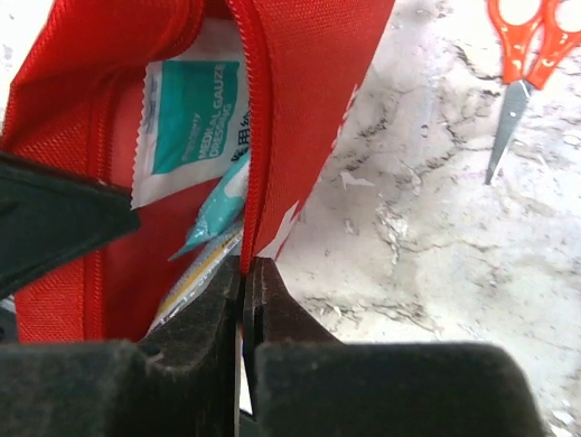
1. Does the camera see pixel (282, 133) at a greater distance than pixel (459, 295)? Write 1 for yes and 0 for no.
0
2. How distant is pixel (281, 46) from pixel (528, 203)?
5.9 inches
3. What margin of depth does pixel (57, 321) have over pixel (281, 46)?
1.6 inches
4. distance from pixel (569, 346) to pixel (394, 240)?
3.7 inches
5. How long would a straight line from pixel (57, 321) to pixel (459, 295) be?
7.2 inches
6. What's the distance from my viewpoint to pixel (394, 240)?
9.1 inches
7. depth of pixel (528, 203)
8.0 inches
